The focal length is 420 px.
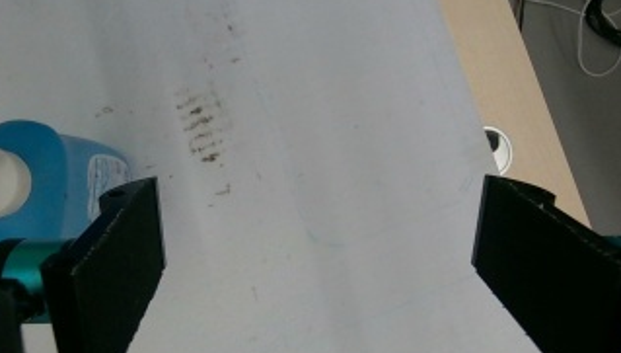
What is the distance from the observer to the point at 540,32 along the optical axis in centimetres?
123.7

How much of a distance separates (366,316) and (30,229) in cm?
30.0

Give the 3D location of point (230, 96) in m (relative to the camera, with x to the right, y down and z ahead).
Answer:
(-0.076, -0.075, 0.393)

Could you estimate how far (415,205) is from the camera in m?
0.422

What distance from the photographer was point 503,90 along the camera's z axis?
468 mm

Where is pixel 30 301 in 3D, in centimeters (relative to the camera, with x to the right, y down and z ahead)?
(-4.6, 2.0, 6.5)

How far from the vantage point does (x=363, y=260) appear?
1.339 feet

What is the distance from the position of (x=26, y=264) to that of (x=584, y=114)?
1442 millimetres

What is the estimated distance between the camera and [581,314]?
76 mm

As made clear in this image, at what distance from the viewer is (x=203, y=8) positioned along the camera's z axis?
1.294 ft

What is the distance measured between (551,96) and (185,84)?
3.810 ft

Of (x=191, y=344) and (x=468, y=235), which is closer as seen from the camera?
(x=191, y=344)

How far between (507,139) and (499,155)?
0.061 ft

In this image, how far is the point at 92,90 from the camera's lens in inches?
14.51

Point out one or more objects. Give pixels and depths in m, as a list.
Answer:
- bottle (55, 184): 0.210 m

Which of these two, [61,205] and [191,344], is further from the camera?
[191,344]

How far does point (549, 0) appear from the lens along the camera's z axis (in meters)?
1.246

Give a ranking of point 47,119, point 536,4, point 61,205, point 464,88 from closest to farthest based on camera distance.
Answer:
1. point 61,205
2. point 47,119
3. point 464,88
4. point 536,4
